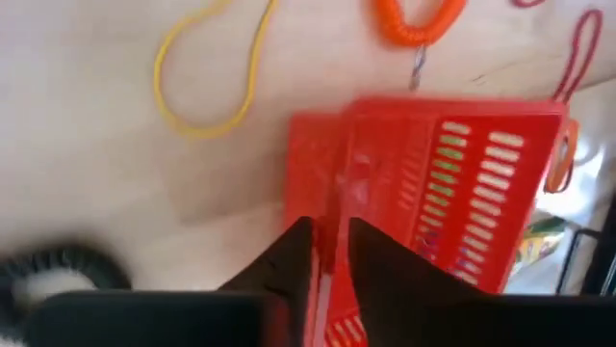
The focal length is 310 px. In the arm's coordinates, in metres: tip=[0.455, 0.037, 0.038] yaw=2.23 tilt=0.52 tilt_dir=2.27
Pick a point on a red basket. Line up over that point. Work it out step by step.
Red basket: pixel (426, 167)
Where the gripper would land: (285, 191)
Gap right in the image: about 0.079 m
Gap up in the image: about 0.002 m
Image right, in the arm's axes = (cos(yaw), sin(yaw)) = (cos(2.23), sin(2.23)) = (-0.612, 0.790)
Image up, in the arm's axes = (-sin(yaw), cos(yaw)) = (-0.790, -0.612)
Move = gap right * image right + gap up * image up = 0.079 * (-0.612, 0.790) + 0.002 * (-0.790, -0.612) = (-0.050, 0.061) m
Target = tip + move = (0.455, 0.037) + (-0.050, 0.061) = (0.405, 0.098) m
Distance to move = sqrt((-0.050)^2 + 0.061^2) = 0.079 m
Lined up already (within 0.02 m)? 0.079 >= 0.02, so no
